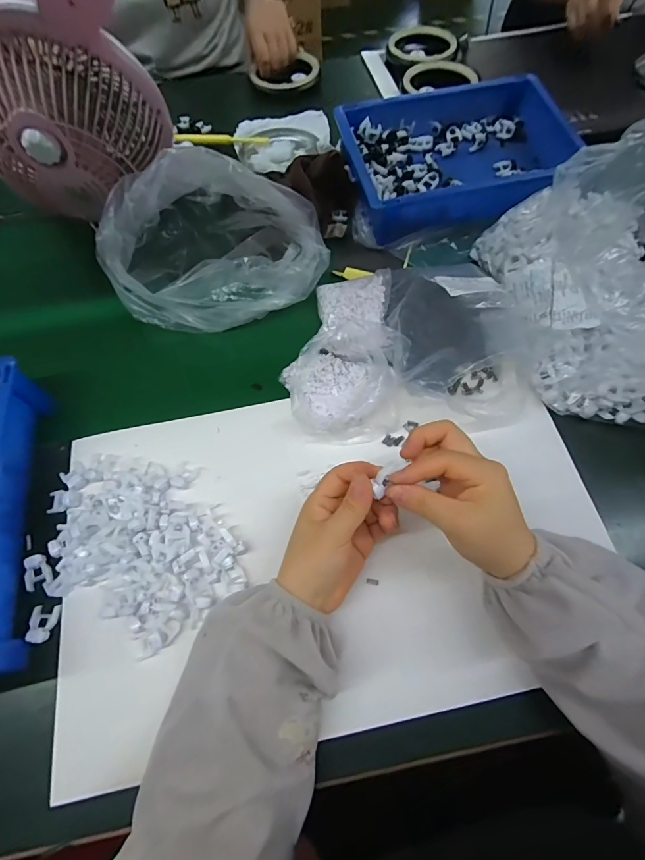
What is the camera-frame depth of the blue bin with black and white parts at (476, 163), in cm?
54.7
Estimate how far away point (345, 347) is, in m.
0.412
